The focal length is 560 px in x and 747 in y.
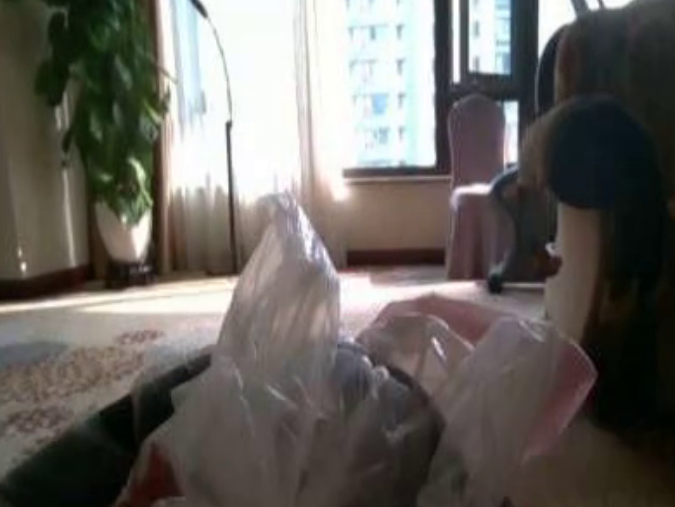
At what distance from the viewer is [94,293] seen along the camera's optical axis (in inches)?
150.08

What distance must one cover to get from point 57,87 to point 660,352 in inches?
138.62

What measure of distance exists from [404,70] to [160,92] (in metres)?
1.663

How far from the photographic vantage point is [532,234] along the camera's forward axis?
3.062 m

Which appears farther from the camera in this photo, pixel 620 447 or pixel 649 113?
pixel 649 113

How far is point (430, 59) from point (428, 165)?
56.5 centimetres

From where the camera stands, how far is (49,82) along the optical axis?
3.659 metres

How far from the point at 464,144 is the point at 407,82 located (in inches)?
23.89

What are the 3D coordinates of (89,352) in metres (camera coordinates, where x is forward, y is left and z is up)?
(2.524, 1.028, -0.320)

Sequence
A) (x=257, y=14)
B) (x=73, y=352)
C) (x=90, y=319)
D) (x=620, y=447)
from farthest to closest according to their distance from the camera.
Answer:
(x=257, y=14)
(x=90, y=319)
(x=73, y=352)
(x=620, y=447)

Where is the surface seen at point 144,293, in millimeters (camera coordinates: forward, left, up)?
(3731, 1183, -199)

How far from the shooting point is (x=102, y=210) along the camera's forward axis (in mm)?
3770

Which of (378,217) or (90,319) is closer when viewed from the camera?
(90,319)

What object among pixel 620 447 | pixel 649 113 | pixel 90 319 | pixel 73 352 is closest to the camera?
pixel 620 447

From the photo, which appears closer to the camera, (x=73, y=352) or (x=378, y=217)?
(x=73, y=352)

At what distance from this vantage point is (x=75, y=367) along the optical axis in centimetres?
231.9

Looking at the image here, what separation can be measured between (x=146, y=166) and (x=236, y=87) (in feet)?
2.715

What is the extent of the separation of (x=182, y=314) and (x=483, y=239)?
5.834ft

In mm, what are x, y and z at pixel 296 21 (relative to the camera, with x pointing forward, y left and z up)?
(4138, 260, 1199)

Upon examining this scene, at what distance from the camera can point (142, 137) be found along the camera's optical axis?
3791mm

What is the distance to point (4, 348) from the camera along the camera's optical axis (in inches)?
104.85

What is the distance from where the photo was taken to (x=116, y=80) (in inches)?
145.79

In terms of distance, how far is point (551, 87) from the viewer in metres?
2.102
